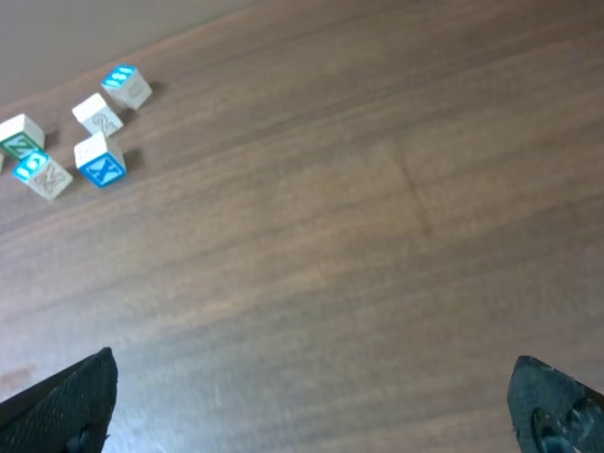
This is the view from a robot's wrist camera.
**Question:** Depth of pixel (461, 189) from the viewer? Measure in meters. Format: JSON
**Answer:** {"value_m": 0.267}

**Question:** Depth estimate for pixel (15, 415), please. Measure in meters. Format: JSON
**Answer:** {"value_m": 0.066}

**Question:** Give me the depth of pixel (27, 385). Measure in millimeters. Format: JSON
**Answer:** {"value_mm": 282}

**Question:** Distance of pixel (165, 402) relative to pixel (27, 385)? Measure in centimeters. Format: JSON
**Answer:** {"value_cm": 11.1}

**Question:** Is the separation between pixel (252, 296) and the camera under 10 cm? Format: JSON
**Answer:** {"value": false}

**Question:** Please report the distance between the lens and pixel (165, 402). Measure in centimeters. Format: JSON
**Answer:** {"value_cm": 24.7}

